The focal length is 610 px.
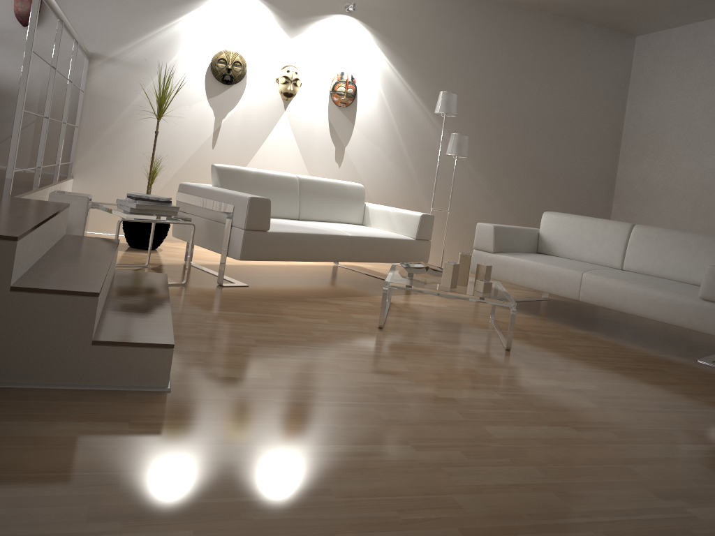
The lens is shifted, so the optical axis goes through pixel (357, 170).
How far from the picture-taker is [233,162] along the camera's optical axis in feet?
18.0

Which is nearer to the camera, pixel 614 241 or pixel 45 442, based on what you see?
pixel 45 442

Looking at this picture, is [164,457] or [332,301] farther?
[332,301]

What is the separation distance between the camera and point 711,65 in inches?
230

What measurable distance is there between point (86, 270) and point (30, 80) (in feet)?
11.1

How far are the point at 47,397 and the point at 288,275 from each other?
107 inches

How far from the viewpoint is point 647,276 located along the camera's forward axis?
4191 mm

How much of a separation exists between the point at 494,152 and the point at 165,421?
5060mm

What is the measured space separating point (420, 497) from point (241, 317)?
66.8 inches

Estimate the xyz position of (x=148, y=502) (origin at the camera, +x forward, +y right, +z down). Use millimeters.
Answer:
(1347, -461, 732)

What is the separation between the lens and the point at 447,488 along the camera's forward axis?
63.2 inches

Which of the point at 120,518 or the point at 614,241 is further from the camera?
the point at 614,241

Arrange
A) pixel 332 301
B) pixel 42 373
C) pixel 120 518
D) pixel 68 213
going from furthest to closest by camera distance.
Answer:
pixel 332 301 → pixel 68 213 → pixel 42 373 → pixel 120 518

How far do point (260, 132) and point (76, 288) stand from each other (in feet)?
12.1

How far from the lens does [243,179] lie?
4373 millimetres

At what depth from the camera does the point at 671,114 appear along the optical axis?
20.4 ft

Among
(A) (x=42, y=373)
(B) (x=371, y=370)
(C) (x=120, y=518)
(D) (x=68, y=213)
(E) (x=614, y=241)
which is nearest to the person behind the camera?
(C) (x=120, y=518)

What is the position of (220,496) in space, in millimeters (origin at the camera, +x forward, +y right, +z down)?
(1410, -317, 753)

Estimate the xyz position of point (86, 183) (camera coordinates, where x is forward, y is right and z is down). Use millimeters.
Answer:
(5118, -2265, 109)

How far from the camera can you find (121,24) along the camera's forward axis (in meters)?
5.16

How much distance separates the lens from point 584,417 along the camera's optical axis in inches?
91.1

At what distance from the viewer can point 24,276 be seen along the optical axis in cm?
199

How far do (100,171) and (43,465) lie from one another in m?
4.04
